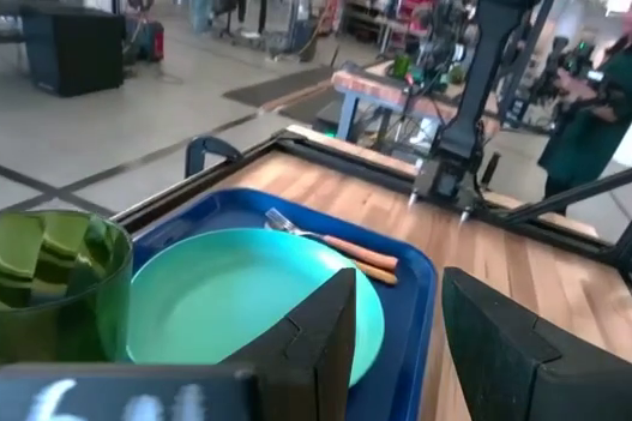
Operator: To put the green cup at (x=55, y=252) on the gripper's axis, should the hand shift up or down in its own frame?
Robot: down
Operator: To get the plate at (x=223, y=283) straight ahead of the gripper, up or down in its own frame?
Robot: down
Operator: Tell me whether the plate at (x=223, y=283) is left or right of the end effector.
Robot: left
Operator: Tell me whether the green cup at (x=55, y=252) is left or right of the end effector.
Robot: left
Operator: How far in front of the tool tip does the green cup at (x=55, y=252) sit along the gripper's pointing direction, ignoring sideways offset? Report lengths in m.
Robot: about 0.132 meters
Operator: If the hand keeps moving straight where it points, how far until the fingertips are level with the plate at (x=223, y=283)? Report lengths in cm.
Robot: about 29.0 centimeters
